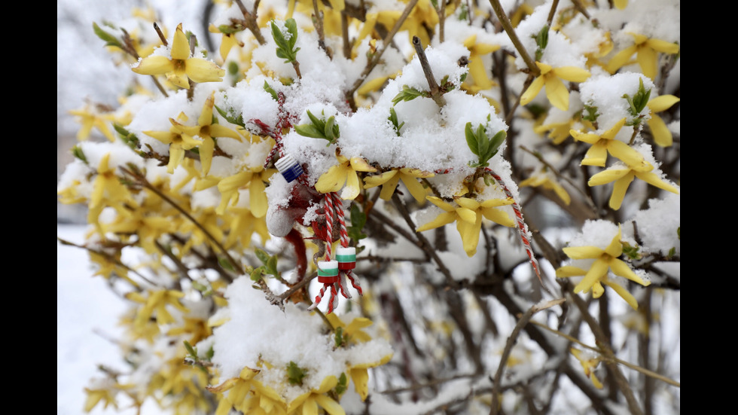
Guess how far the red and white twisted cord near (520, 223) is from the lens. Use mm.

231mm

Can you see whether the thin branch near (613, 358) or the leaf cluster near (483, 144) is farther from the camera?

the thin branch

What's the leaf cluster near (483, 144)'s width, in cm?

1.7cm

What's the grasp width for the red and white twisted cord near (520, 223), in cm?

0.3cm

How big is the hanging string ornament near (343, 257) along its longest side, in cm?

4.8cm

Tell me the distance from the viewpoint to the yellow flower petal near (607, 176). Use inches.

9.8in

